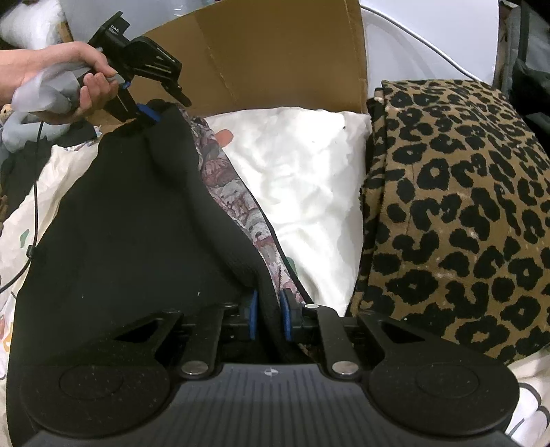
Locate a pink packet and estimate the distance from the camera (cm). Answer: Not in the image.
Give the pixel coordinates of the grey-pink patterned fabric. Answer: column 234, row 192
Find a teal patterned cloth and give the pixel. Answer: No teal patterned cloth in this image.
